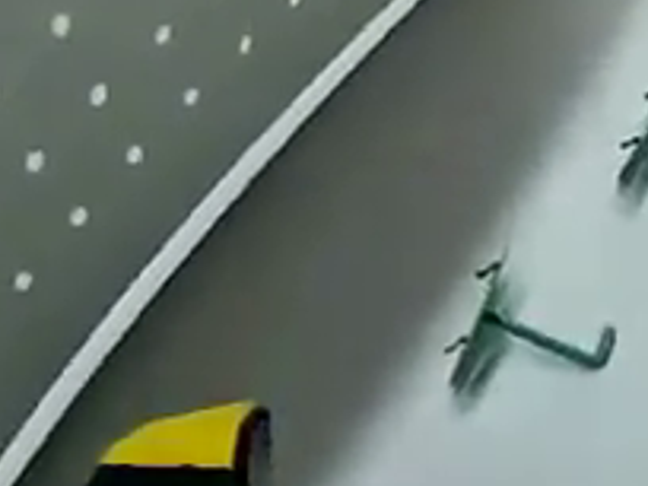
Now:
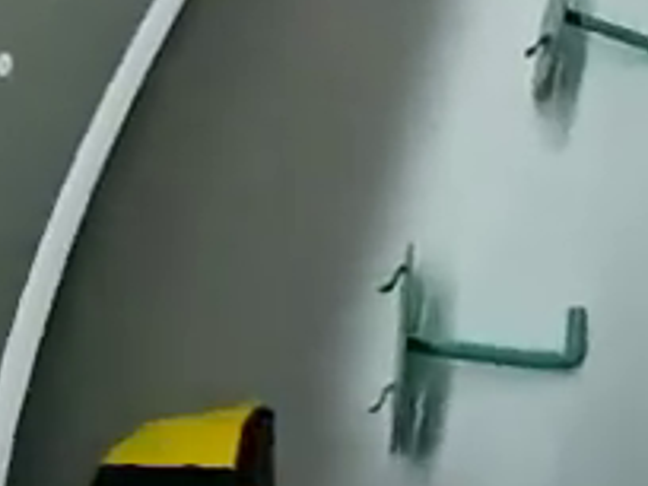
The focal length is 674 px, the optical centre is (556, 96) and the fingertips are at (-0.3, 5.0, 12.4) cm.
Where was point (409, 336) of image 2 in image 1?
[487, 310]
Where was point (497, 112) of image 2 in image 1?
[587, 181]
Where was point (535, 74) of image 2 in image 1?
[624, 161]
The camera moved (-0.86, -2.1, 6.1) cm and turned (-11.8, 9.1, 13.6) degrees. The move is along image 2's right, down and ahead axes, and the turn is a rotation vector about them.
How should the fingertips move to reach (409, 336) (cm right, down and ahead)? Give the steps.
Same point in image 1: (487, 310)
Lens distortion: large, but it mostly cancels out here
With the camera's turn undone = (487, 310) rotated by (11.8, -9.1, -13.6) degrees = (418, 191)
Shift in y = 191 − 336 = -145 px
Pixels from centre = 191 − 96 = 95 px
Depth = (focal length × move down − pixels from centre × move ahead) ÷ shift = (674 × (-2.1) − 95 × 6.1) ÷ (-145) = (-1415.4 − 579.5) ÷ (-145) = -1994.9 ÷ (-145) = 13.8 cm
Right of the camera ≈ -3.2 cm
Down from the camera ≈ 5.2 cm
From the fingertips = (right, down, depth) − fingertips = (-3.2, 5.2, 13.8) − (-0.3, 5.0, 12.4) = (-2.9, 0.2, 1.4) cm
Would closing now pinch that exact spot? maybe
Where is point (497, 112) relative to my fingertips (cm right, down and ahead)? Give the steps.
Same point in image 1: (587, 181)
Lens distortion: small
With the camera's turn undone = (587, 181) rotated by (11.8, -9.1, -13.6) degrees = (483, 46)
Shift in y = 46 − 112 = -66 px
Pixels from centre = 46 − 96 = -50 px
Depth = (focal length × move down − pixels from centre × move ahead) ÷ shift = (674 × (-2.1) − (-50) × 6.1) ÷ (-66) = (-1415.4 − (-305)) ÷ (-66) = -1110.4 ÷ (-66) = 16.8 cm
Right of the camera = (x − centre x) × depth ÷ focal length = (497 − 556) × 16.8 ÷ 674 = -1.5 cm
Down from the camera = (y − centre y) × depth ÷ focal length = (112 − 96) × 16.8 ÷ 674 = 0.4 cm
From the fingertips = (right, down, depth) − fingertips = (-1.5, 0.4, 16.8) − (-0.3, 5.0, 12.4) = (-1.2, -4.6, 4.4) cm
Would closing now pinch that exact spot? no
